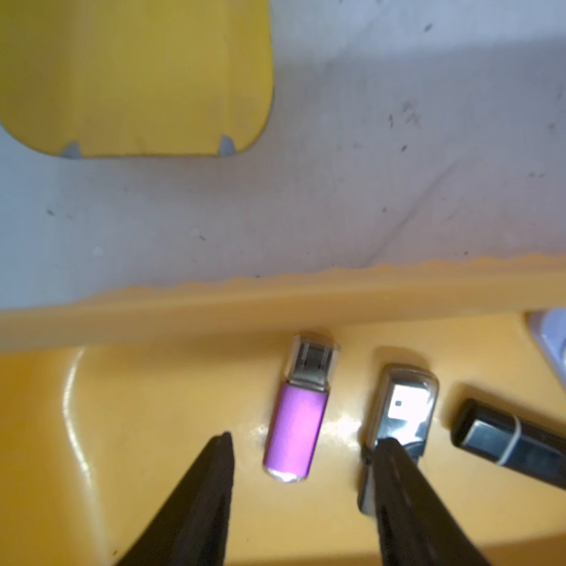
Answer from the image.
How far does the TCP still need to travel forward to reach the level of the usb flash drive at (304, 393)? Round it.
0.02 m

